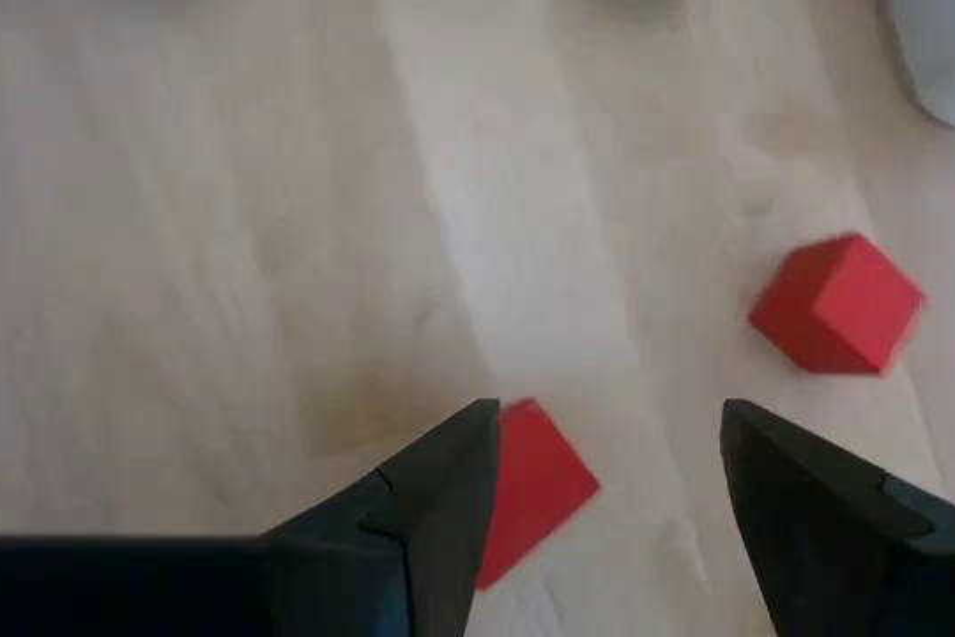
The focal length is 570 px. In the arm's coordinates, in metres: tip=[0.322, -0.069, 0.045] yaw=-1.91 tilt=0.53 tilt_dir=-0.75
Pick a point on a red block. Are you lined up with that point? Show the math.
Red block: at (542, 476)
Going straight down, the gripper lands at: (549, 410)
Gap right in the picture ≈ -0.006 m
Gap up in the picture ≈ -0.015 m
Picture right, in the arm's axes = (cos(yaw), sin(yaw)) = (cos(-1.91), sin(-1.91)) = (-0.333, -0.943)
Picture up, in the arm's axes = (-sin(yaw), cos(yaw)) = (0.943, -0.333)
Move = gap right × picture right + gap up × picture up = -0.006 × (-0.333, -0.943) + (-0.015) × (0.943, -0.333) = (-0.012, 0.011) m
Target = tip + move = (0.322, -0.069) + (-0.012, 0.011) = (0.310, -0.058) m
Distance to move = √((-0.012)² + 0.011²) = 0.016 m
Lined up (within 0.02 m)? 0.016 < 0.02, so yes
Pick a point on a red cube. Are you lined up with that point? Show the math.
Red cube: at (837, 305)
Going straight down, the gripper lands at: (549, 410)
Gap right in the picture ≈ 0.074 m
Gap up in the picture ≈ 0.029 m
Picture right, in the arm's axes = (cos(yaw), sin(yaw)) = (cos(-1.91), sin(-1.91)) = (-0.333, -0.943)
Picture up, in the arm's axes = (-sin(yaw), cos(yaw)) = (0.943, -0.333)
Move = gap right × picture right + gap up × picture up = 0.074 × (-0.333, -0.943) + 0.029 × (0.943, -0.333) = (0.003, -0.079) m
Target = tip + move = (0.322, -0.069) + (0.003, -0.079) = (0.325, -0.148) m
Distance to move = √(0.003² + (-0.079)²) = 0.079 m
Lined up (within 0.02 m)? 0.079 ≥ 0.02, so no
